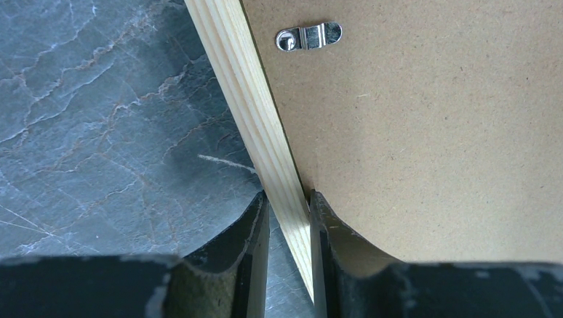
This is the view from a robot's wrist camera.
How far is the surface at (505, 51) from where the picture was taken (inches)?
Maybe 5.3 inches.
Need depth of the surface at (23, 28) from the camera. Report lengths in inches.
Looks like 4.0 inches.
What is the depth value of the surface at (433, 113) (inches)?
Its depth is about 5.7 inches.
